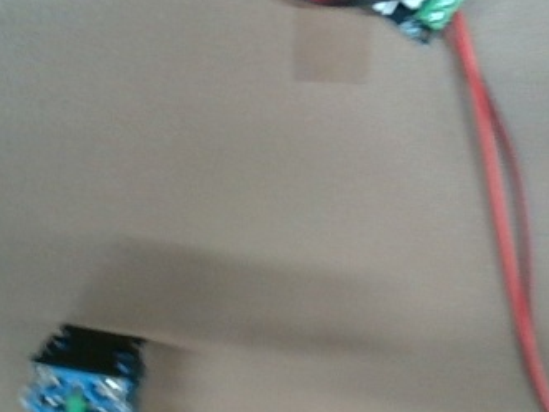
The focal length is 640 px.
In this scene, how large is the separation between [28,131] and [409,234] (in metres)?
0.13

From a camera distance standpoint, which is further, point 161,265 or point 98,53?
point 161,265

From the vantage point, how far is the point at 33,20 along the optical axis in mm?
202

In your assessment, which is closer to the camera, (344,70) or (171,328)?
(344,70)

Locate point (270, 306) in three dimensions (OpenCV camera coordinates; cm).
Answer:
(-0.2, 3.6, 22.8)

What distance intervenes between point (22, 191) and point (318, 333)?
115 millimetres

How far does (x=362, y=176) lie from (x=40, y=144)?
109mm

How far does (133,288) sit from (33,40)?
9.1cm

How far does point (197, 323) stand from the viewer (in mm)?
232

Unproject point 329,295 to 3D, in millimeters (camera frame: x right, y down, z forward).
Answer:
(19, 31, 224)

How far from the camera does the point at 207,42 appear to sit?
20.1 centimetres

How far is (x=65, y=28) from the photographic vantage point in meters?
0.20

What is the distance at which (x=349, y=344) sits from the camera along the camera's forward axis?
230 mm

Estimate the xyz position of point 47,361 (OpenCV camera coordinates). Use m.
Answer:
(-0.077, 0.053, 0.213)

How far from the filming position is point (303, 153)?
0.689 feet

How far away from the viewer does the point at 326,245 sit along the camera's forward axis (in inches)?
8.63

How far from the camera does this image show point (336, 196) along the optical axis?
214 mm

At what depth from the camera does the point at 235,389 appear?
0.24 m

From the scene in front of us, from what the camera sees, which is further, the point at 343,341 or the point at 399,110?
the point at 343,341

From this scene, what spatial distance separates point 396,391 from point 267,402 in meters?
0.05

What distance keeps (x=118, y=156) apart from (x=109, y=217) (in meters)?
0.02
